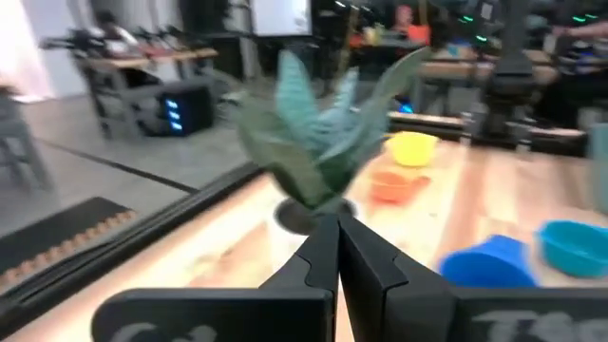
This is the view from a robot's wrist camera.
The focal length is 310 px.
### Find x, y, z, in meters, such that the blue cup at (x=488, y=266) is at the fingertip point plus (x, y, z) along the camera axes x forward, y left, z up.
(0.177, -0.161, -0.067)

